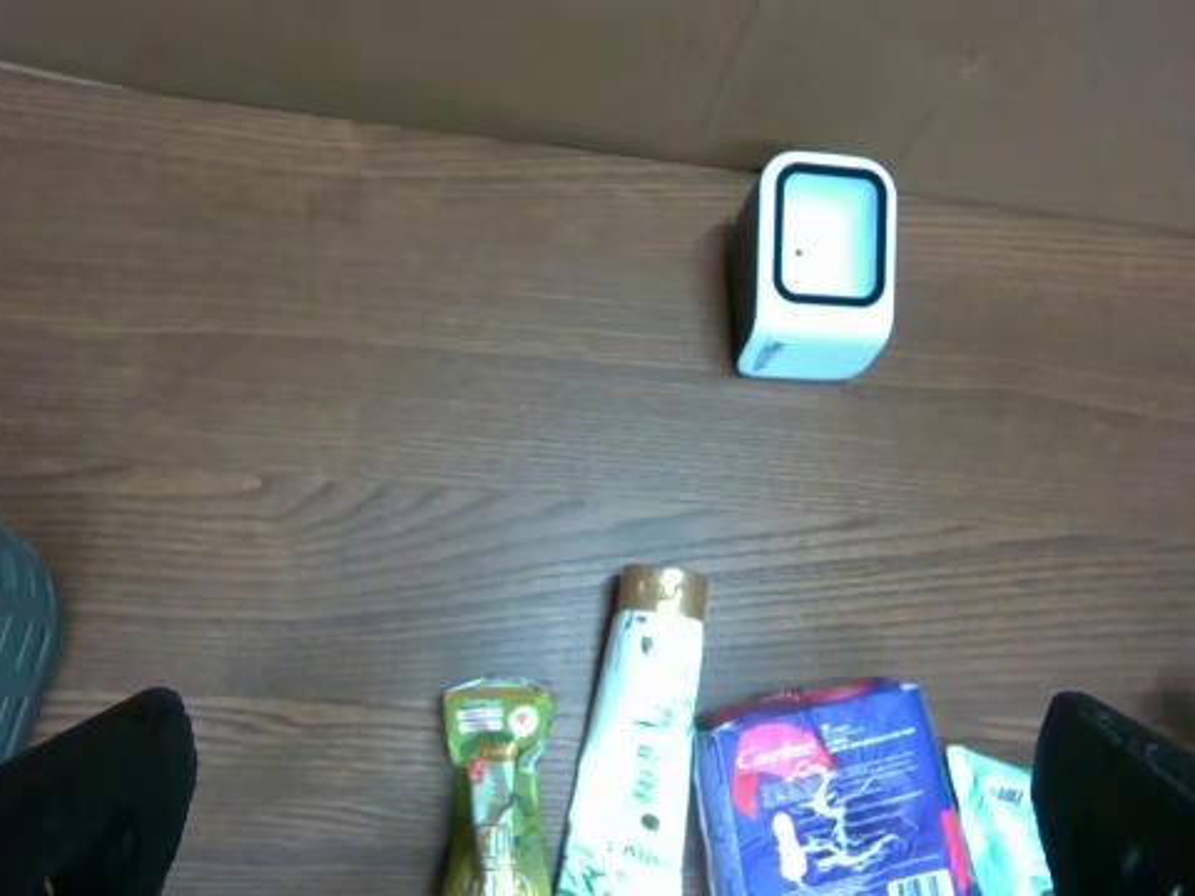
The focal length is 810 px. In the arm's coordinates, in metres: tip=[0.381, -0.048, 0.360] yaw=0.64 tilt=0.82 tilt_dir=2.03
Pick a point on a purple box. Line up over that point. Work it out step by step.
Purple box: pixel (830, 820)
Going straight down, the gripper lands at: (473, 739)
Error right in the picture ≈ 0.176 m
Error up in the picture ≈ -0.036 m
Picture right, in the arm's axes = (cos(yaw), sin(yaw)) = (cos(0.64), sin(0.64)) = (0.802, 0.597)
Picture up, in the arm's axes = (-sin(yaw), cos(yaw)) = (-0.597, 0.802)
Move = error right × picture right + error up × picture up = 0.176 × (0.802, 0.597) + (-0.036) × (-0.597, 0.802) = (0.163, 0.076) m
Goal = tip + move = (0.381, -0.048) + (0.163, 0.076) = (0.544, 0.028) m
Distance to move = √(0.163² + 0.076²) = 0.180 m
Lined up before the move (within 0.02 m)? 0.180 ≥ 0.02, so no
